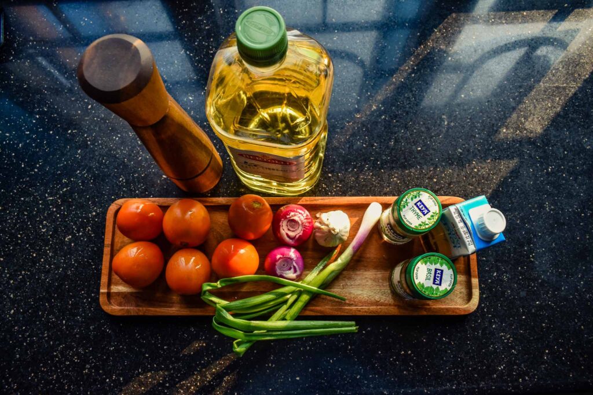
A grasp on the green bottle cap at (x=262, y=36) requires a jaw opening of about 51 mm.
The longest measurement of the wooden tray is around 461 mm.
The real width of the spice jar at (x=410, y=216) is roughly 49 mm.
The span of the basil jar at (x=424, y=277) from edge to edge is 50 mm.
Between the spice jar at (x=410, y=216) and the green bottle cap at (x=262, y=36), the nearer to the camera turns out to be the green bottle cap.
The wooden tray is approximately 140 mm in width.
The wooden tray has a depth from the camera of 617 mm.
